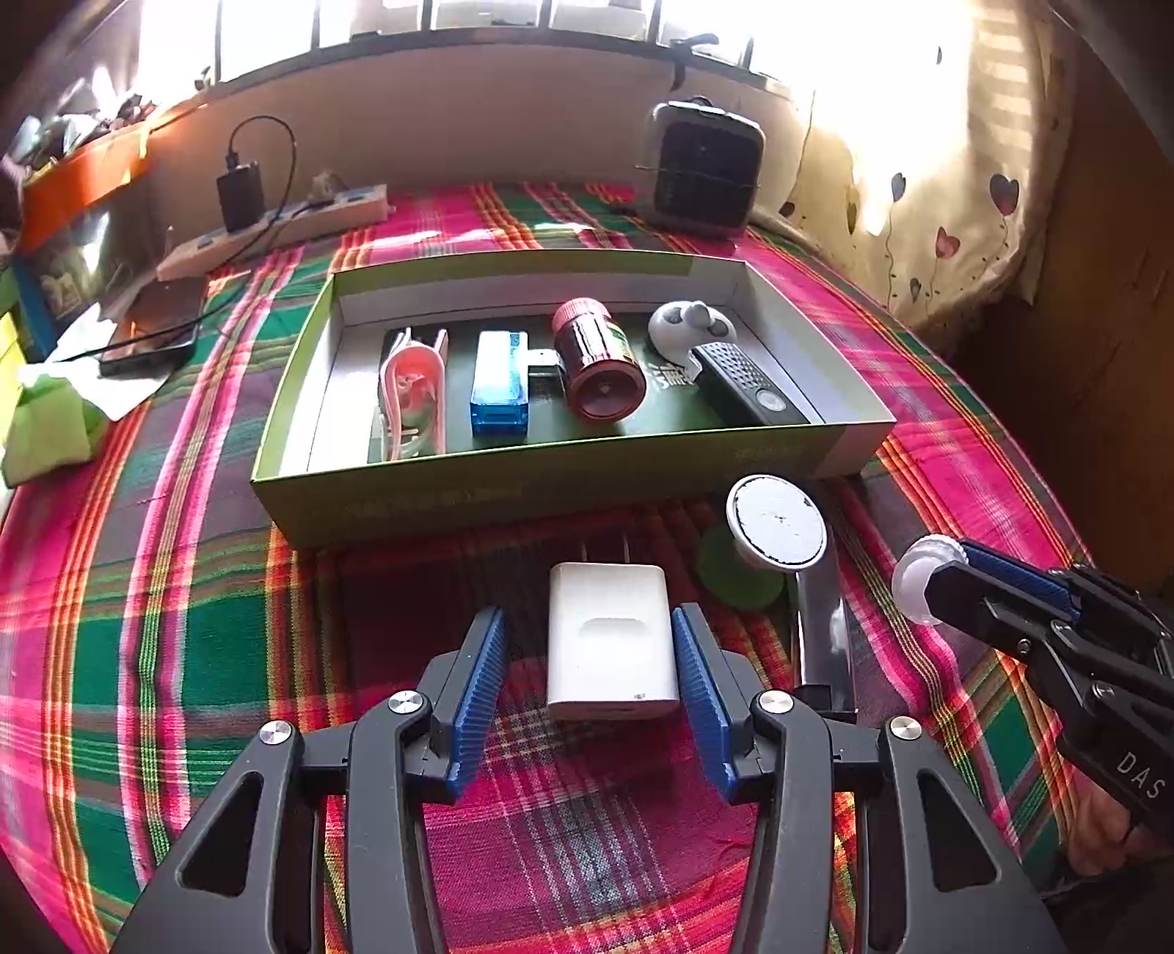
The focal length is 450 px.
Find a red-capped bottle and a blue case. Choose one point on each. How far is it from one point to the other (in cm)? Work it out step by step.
Red-capped bottle: pixel (599, 360), depth: about 15.8 cm
Blue case: pixel (501, 386), depth: about 16.6 cm
Gap in the image plane: about 3.7 cm
Depth gap = 16.6 - 15.8 = 0.8 cm
Straight-line distance = sqrt(gap in the image plane^2 + depth gap^2) = sqrt(3.7^2 + 0.8^2) = 3.8 cm
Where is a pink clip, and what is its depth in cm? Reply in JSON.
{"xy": [415, 390], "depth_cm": 14.3}
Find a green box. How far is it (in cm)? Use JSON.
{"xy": [470, 492], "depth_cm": 12.9}
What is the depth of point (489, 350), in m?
0.180
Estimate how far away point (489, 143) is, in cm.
41.4
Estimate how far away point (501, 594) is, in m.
0.134
